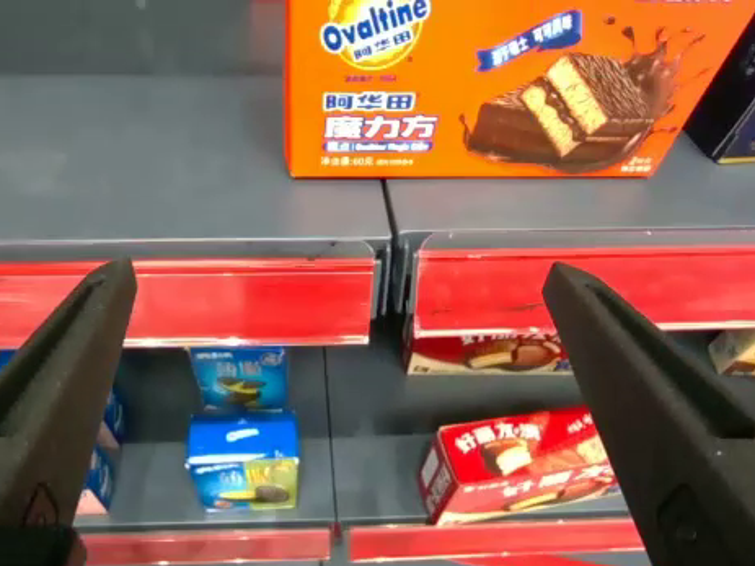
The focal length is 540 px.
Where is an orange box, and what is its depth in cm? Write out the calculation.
Location: (450, 88)
Opposite edges: (286, 88), (703, 88)
Apparent size = 703 - 286 = 417 px
Actual size ≈ 17.2 cm
Distance = focal length × actual size / apparent size = 540 × 17.2 / 417 = 22.3 cm
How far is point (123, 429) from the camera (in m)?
0.598
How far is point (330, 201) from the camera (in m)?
0.247
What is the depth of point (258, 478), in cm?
49.2
